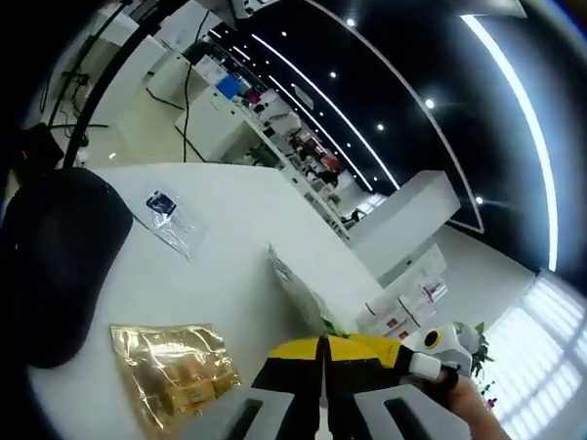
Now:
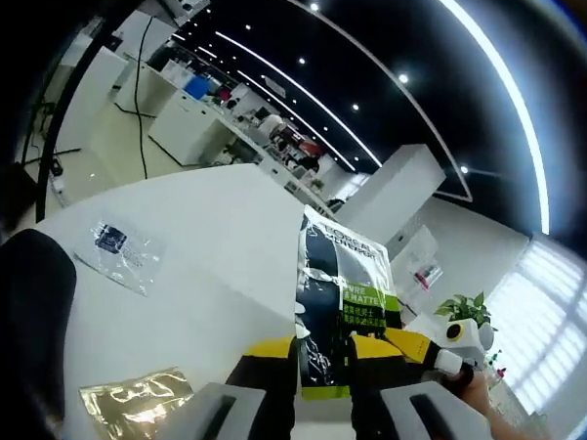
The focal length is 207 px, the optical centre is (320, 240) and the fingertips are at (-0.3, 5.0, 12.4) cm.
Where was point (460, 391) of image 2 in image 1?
[446, 398]
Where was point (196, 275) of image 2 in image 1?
[232, 254]
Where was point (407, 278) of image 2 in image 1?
[415, 290]
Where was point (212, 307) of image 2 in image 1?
[243, 283]
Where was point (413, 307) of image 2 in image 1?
[417, 317]
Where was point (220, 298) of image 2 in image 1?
[248, 278]
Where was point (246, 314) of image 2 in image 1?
[271, 296]
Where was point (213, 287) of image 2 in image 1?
[243, 268]
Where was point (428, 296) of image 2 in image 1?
[431, 310]
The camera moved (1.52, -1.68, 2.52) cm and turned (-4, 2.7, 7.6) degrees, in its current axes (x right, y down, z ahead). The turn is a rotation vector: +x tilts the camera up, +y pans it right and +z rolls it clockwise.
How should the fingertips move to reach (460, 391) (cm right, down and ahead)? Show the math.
Match in image 1: (446, 398)
Lens distortion: too large to triangulate
Depth by eye ≈ 13.2 cm
Right of the camera ≈ 14.5 cm
Down from the camera ≈ 15.7 cm
From the fingertips = (right, down, depth) − fingertips = (14.5, 15.7, 13.2) − (-0.3, 5.0, 12.4) = (14.8, 10.7, 0.8) cm
Between the fingers? no
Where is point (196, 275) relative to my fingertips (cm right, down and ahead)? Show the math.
Match in image 1: (232, 254)
Lens distortion: too large to triangulate
Depth by eye ≈ 14.1 cm
Right of the camera ≈ -9.8 cm
Down from the camera ≈ 2.8 cm
From the fingertips = (right, down, depth) − fingertips = (-9.8, 2.8, 14.1) − (-0.3, 5.0, 12.4) = (-9.5, -2.2, 1.7) cm
Between the fingers? no
